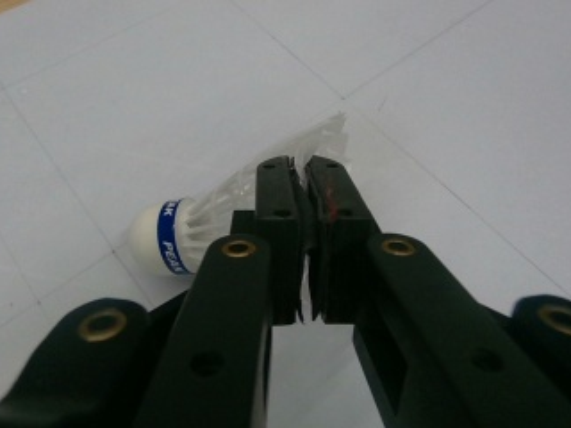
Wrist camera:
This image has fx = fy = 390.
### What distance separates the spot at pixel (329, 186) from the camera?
4.1 inches

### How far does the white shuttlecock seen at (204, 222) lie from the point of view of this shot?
4.4 inches

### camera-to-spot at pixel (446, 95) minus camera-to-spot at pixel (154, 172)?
1.0 inches

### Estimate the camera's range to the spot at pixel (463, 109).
7.1 inches

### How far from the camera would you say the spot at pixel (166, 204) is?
4.8 inches

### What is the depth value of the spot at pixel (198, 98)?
6.9 inches

